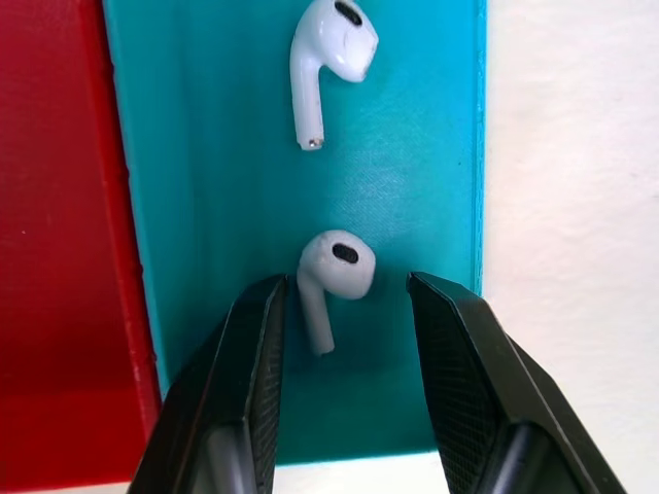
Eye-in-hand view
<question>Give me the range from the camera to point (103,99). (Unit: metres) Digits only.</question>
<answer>0.066</answer>
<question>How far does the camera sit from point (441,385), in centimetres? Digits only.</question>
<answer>7.5</answer>
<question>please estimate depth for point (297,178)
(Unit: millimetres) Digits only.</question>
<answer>97</answer>
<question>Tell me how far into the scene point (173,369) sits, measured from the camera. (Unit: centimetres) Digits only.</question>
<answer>7.4</answer>
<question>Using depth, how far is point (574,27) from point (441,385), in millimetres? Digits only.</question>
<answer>91</answer>
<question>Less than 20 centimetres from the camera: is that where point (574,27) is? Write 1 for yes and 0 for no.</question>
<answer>1</answer>
